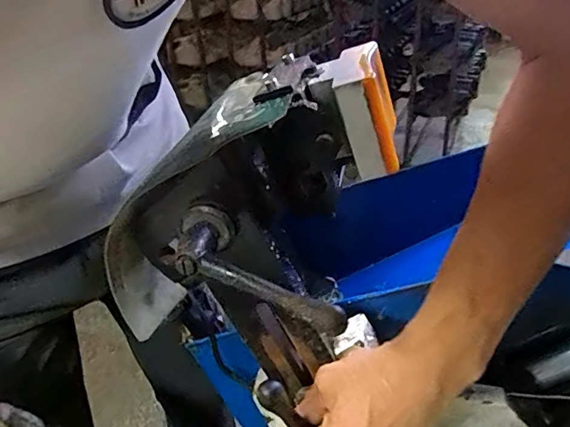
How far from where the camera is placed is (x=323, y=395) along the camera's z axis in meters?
0.36

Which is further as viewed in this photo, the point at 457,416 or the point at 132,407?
the point at 132,407

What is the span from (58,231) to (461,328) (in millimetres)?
365

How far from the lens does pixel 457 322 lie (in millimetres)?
326

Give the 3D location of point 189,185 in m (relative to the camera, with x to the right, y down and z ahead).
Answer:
(-0.076, -0.022, 0.390)

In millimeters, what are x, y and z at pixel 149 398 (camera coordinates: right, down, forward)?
(-371, 506, 1348)

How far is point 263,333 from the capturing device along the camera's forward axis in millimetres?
397

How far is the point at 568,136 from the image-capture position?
0.29 m

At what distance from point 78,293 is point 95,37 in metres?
0.40

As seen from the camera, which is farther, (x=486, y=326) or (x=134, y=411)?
(x=134, y=411)

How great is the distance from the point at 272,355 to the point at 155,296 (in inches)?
4.49

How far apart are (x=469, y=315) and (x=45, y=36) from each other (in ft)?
0.95

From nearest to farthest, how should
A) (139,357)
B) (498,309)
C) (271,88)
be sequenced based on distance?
(498,309) → (271,88) → (139,357)

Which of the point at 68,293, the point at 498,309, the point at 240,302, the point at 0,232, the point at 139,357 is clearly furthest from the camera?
the point at 139,357

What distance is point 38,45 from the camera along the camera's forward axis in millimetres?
202

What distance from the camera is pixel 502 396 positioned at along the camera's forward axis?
1.401 feet

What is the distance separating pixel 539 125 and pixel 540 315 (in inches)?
7.08

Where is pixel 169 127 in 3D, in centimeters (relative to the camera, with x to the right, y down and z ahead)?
(-13.1, -9.8, 56.0)

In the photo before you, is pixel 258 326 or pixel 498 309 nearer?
pixel 498 309

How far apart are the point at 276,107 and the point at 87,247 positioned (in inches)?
12.37

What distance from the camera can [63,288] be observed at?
54.4cm

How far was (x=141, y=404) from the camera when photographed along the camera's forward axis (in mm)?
1332

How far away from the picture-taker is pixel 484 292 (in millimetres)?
316
